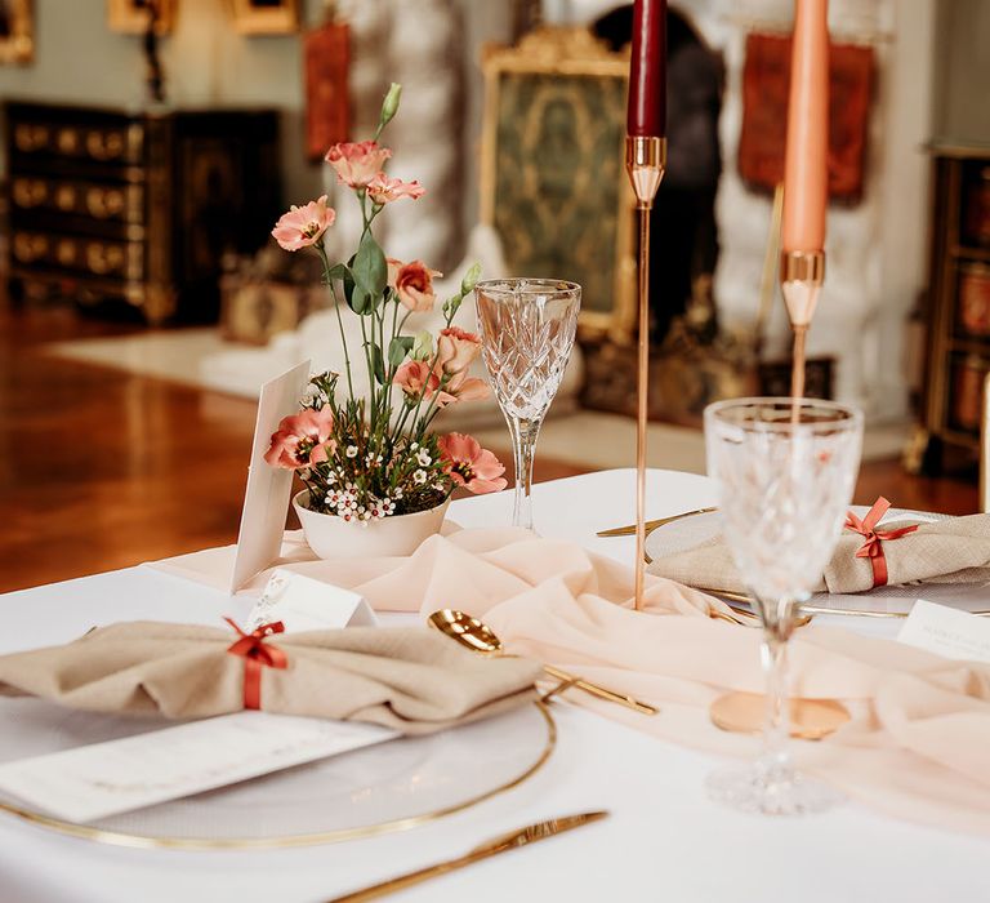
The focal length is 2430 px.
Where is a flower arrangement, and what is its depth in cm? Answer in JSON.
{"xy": [397, 363], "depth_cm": 156.7}
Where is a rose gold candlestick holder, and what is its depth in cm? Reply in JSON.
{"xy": [645, 194], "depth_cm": 140.8}
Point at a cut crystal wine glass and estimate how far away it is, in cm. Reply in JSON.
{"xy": [779, 554], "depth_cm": 114.3}
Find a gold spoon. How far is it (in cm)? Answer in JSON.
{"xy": [494, 645], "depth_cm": 135.8}
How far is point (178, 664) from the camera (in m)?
1.229
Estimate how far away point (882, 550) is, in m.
1.495
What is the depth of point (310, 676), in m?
1.239
